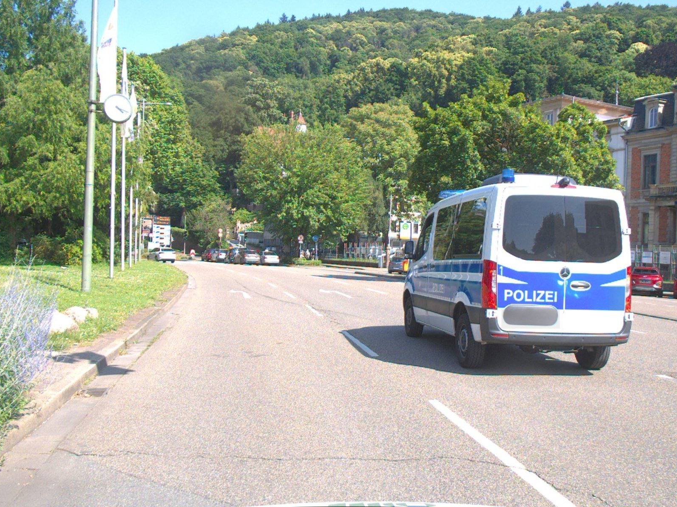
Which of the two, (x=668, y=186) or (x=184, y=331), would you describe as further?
(x=668, y=186)

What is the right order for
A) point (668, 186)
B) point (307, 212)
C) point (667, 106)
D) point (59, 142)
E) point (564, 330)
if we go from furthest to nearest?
1. point (307, 212)
2. point (667, 106)
3. point (668, 186)
4. point (59, 142)
5. point (564, 330)

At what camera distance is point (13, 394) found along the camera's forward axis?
5.22 meters

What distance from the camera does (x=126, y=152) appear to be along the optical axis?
3629 centimetres

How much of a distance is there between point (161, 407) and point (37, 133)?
110ft

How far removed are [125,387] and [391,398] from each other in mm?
2907

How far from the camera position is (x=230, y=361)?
9.29 m

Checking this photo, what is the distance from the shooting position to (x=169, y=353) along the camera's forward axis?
988cm

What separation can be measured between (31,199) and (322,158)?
4184cm

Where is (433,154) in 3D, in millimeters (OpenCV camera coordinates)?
(4657, -4650, 33496)

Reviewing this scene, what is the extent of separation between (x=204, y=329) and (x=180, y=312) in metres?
3.54

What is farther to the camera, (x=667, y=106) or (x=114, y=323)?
(x=667, y=106)

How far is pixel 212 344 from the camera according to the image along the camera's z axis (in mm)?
10901

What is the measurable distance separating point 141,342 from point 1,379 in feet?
22.1

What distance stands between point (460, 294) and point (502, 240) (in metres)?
1.57

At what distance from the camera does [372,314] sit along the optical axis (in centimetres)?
1612

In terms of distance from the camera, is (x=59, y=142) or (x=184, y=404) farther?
(x=59, y=142)

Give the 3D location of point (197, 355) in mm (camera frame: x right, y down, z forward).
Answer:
(-1998, 1385, 9738)

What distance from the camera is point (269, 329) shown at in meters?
13.1

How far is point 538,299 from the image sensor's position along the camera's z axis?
784 cm

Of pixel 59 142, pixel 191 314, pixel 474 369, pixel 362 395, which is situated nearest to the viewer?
pixel 362 395

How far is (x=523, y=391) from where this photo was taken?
7729mm

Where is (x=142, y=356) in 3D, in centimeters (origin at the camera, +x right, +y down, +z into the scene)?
(-275, 138, 964)
